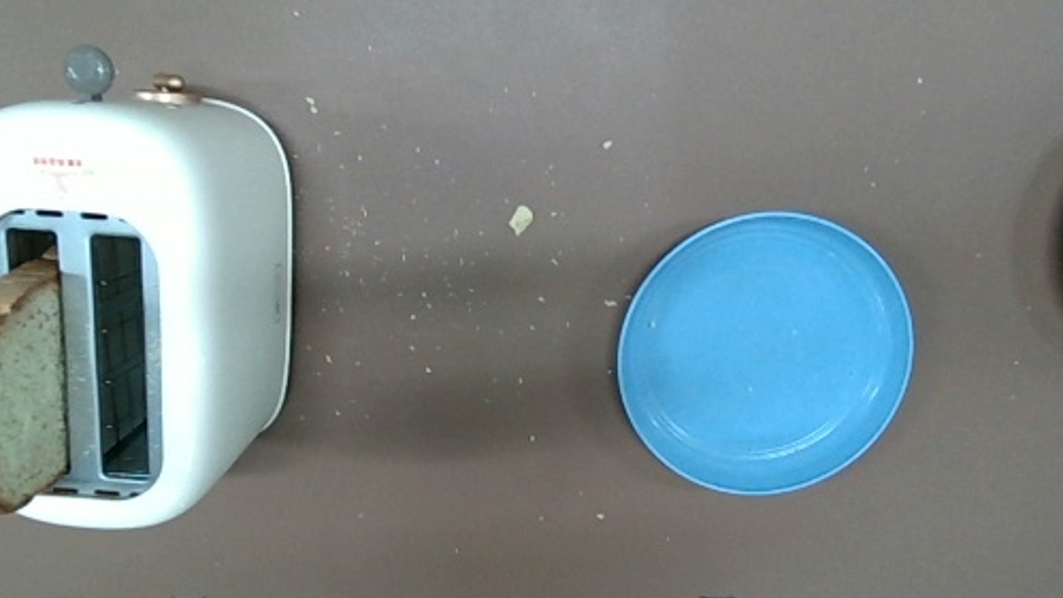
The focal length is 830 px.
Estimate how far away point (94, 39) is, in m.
0.529
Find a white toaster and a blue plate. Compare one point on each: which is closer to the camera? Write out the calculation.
White toaster: pixel (158, 190), depth ≈ 39.2 cm
Blue plate: pixel (765, 354), depth ≈ 56.8 cm
Depths: 39.2 < 56.8
Closer to the camera: white toaster
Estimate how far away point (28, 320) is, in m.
0.385
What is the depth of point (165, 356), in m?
0.409
